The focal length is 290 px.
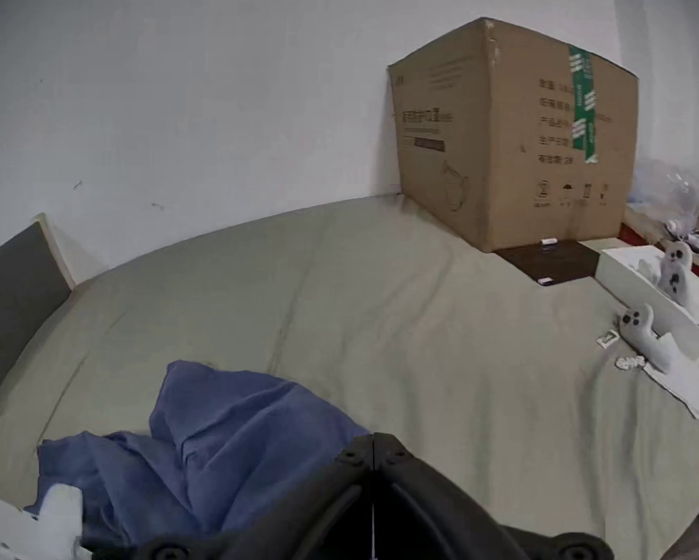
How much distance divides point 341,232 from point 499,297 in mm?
458

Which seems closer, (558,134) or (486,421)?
(486,421)

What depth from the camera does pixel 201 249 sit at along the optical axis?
2.845 feet

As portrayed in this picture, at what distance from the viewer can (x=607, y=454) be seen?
0.18m

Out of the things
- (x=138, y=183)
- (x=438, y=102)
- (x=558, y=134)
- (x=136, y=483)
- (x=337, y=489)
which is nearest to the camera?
(x=337, y=489)

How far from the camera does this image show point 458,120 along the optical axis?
0.57 metres

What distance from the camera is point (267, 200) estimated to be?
104.3 cm

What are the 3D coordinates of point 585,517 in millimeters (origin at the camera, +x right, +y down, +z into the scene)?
(209, 204, 140)

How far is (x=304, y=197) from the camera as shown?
3.496 feet

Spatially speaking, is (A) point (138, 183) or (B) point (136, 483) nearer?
(B) point (136, 483)

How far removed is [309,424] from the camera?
261 mm

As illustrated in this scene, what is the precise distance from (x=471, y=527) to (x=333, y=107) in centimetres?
111.1

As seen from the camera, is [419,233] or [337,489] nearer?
[337,489]

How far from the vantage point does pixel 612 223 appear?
0.60 m

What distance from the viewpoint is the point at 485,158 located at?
20.34 inches

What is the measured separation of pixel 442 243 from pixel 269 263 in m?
0.40

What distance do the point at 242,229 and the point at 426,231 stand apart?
0.61m

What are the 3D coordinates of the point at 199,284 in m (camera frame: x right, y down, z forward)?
(-0.355, 0.004, 0.644)

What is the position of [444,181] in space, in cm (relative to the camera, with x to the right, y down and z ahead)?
(24.4, -26.1, 72.0)

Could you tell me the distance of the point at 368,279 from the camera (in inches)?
21.48

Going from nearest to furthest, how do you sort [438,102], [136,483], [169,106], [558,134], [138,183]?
[136,483] → [558,134] → [438,102] → [169,106] → [138,183]

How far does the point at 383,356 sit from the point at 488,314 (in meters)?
0.18

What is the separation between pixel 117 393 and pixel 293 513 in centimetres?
50.1
